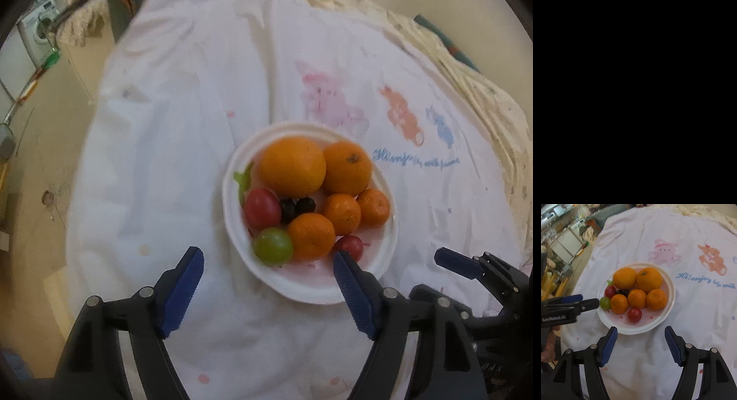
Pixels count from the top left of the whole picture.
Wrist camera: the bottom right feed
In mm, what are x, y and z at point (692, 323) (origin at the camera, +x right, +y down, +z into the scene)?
(109, 43, 163)

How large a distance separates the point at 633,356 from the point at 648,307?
0.11 m

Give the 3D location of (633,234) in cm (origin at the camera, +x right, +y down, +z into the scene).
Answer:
(-2.7, -31.3, 35.1)

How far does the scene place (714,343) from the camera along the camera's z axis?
129 mm

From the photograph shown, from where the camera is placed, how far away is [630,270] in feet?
0.72

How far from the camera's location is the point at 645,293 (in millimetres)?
205

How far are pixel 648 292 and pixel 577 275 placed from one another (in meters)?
1.64

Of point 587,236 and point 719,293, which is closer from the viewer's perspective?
point 719,293

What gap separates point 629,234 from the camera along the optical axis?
0.37 metres

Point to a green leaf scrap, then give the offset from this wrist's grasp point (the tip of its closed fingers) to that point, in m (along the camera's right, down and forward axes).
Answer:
(610,282), offset (-0.088, -0.096, 0.131)

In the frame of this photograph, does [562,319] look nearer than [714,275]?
Yes

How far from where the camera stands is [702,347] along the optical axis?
0.456 feet

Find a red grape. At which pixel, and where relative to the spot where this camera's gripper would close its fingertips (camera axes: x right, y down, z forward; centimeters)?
(610, 291), offset (-7.7, -6.6, 10.2)

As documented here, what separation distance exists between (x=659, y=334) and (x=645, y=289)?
3.96 inches

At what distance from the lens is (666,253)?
0.26m

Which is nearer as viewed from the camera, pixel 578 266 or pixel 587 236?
pixel 587 236

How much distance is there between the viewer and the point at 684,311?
17.6 cm

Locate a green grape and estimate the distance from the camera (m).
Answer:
(605, 302), 0.213 m

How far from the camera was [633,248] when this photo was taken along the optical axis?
0.31m

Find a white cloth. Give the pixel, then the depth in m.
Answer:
(697, 317), 0.164 m

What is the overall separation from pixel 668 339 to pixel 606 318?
158 mm
